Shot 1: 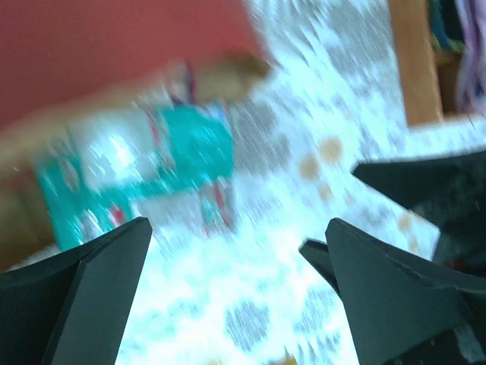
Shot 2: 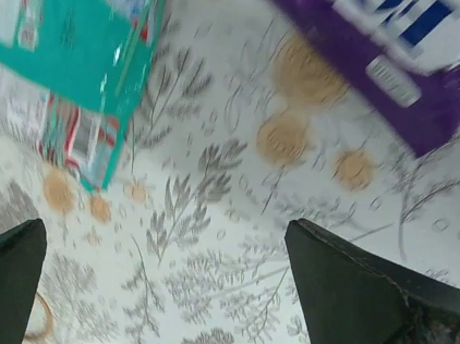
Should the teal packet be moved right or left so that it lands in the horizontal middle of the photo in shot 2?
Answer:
Right
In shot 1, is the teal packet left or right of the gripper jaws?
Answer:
Left
